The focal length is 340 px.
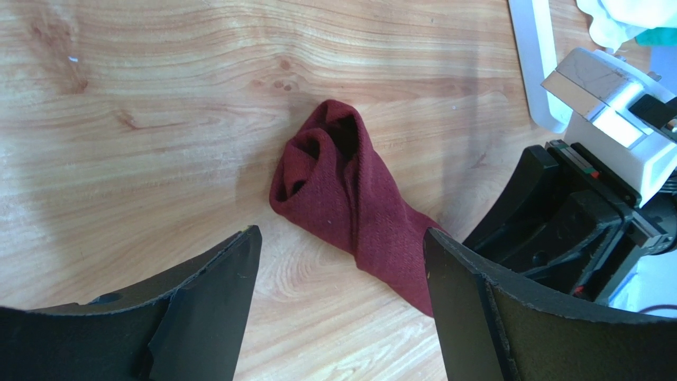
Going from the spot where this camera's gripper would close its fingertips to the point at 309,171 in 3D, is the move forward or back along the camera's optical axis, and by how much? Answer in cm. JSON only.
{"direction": "forward", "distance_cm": 2.5}

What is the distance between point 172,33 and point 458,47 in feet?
0.662

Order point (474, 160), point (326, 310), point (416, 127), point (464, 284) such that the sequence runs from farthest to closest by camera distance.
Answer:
point (474, 160) > point (416, 127) > point (326, 310) > point (464, 284)

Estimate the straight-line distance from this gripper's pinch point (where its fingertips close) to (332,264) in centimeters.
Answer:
6.8

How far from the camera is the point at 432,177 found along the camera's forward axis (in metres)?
0.261

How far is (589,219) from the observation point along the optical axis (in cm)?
16.9

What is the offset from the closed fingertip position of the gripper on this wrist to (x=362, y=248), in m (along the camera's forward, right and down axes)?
(0.046, 0.011, 0.012)

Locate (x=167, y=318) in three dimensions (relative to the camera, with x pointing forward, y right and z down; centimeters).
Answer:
(7.3, -3.7, 2.7)

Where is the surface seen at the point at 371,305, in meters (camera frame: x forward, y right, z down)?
(0.238, 0.019, 0.077)

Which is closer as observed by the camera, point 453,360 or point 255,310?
point 453,360

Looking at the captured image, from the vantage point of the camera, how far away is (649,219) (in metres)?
0.173

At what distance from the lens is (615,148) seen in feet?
0.566

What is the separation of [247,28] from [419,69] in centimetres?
12.3

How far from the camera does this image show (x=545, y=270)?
19.5 centimetres

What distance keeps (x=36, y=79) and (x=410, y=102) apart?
0.637 feet

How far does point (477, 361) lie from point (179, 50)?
0.160 m

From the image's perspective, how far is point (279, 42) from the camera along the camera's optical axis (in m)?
0.173

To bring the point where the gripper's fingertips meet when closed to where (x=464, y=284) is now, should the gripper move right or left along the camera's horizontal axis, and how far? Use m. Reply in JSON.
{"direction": "right", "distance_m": 0.036}

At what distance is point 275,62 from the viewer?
173mm

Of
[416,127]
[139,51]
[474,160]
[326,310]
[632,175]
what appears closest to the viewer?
[139,51]

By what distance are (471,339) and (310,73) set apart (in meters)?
0.149

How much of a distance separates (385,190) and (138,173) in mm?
125

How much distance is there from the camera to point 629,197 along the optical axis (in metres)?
0.174

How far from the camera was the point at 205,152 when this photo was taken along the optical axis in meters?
0.158

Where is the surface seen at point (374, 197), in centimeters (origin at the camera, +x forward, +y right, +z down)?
(19.4, 1.7, 0.2)

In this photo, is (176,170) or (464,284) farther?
(176,170)
